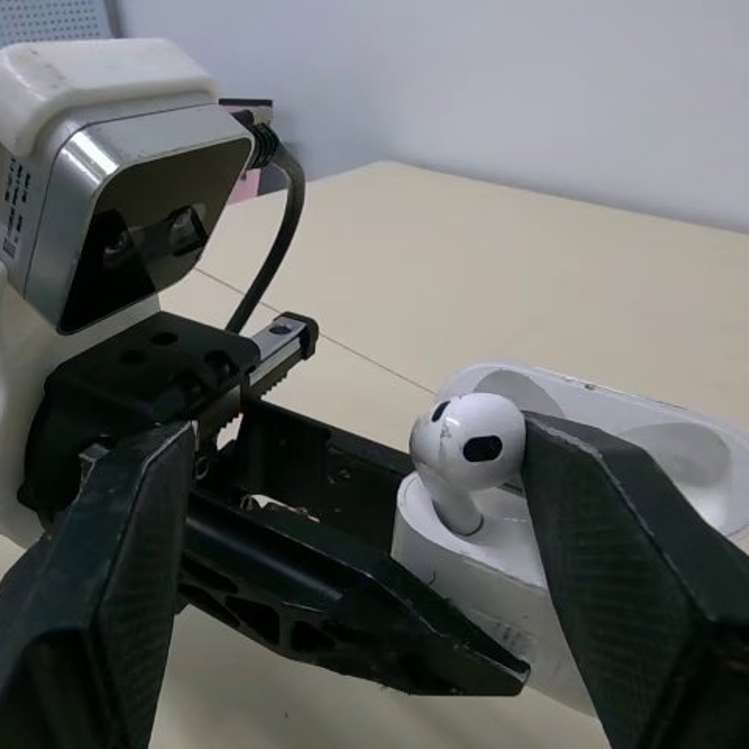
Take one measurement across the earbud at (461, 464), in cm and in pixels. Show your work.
Real span ≈ 1.8 cm
Opposite edges: (425, 483), (525, 433)
Apparent span = √((525 - 425)² + (483 - 433)²) = 112 px
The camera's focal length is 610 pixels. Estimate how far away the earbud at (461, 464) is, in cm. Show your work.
Distance from the camera = focal length · real span / apparent span = 610 · 1.8 / 112 = 9.8 cm
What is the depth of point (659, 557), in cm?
6.2
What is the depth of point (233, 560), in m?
0.104
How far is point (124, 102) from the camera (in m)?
0.100
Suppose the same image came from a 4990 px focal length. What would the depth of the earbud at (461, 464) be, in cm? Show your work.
Distance from the camera = focal length · real span / apparent span = 4990 · 1.8 / 112 = 80.2 cm
